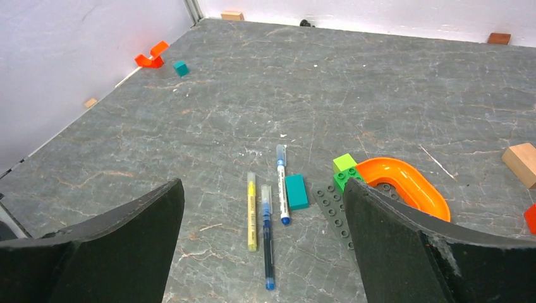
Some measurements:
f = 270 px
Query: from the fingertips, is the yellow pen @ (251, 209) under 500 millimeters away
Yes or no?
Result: yes
